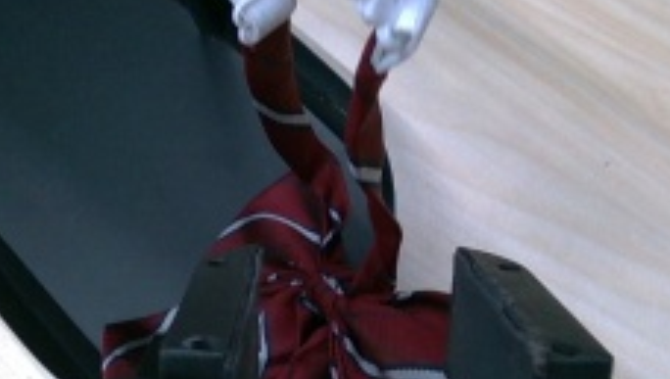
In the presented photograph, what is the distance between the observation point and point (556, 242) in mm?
246

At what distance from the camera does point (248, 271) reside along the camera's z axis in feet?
0.31

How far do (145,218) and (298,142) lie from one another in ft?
0.32

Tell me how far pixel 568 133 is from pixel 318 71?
10.2 centimetres

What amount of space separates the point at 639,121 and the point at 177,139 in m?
0.19

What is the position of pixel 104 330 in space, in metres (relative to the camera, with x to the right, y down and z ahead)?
(-0.090, 0.055, 0.238)

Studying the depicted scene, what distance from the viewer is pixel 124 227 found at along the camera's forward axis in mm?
265

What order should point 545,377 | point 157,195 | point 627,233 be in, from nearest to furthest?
point 545,377 → point 627,233 → point 157,195

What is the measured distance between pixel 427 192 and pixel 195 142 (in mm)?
101

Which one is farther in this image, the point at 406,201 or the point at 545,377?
the point at 406,201

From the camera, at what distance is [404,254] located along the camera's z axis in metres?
0.25

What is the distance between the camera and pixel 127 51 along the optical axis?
295 mm

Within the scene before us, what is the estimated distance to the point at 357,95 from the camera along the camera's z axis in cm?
13.1

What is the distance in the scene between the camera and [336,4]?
294mm

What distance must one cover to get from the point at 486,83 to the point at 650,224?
3.31 inches

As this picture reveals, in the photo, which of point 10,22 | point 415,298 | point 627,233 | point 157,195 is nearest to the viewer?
point 415,298

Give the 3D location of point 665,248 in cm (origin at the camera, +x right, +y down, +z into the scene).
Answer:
(12.1, 2.2, 24.2)

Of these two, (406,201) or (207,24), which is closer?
(406,201)

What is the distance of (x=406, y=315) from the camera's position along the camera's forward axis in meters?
0.19

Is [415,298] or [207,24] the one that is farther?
[207,24]

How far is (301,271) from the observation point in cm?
21.4

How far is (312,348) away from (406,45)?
0.12 meters

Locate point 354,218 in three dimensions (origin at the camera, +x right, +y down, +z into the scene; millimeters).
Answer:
(7, 12, 254)
